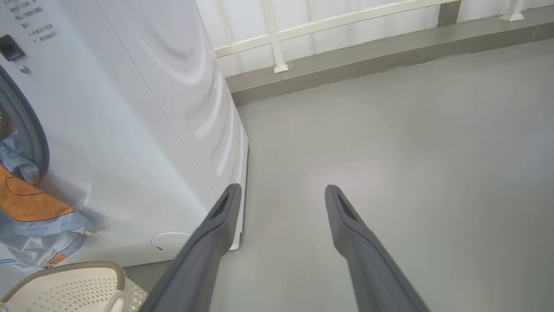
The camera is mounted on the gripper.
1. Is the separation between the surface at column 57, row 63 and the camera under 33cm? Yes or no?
Yes
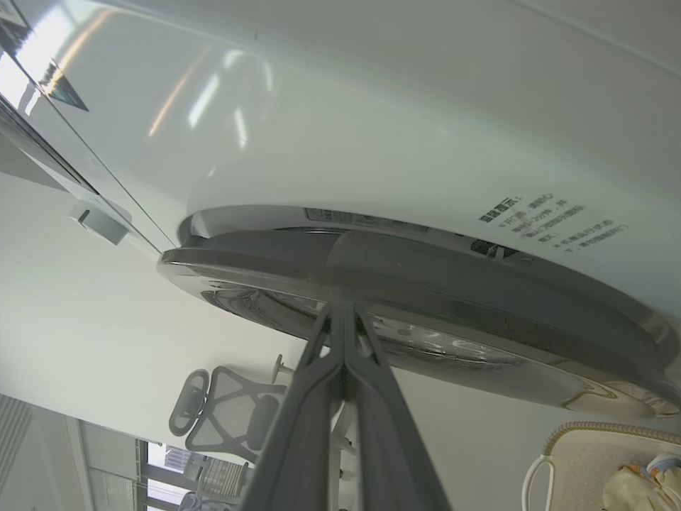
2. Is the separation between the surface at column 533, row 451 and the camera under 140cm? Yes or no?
Yes
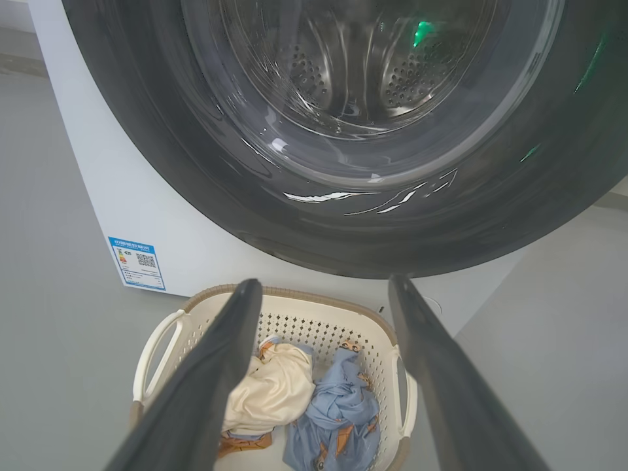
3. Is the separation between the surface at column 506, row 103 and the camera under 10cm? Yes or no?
No
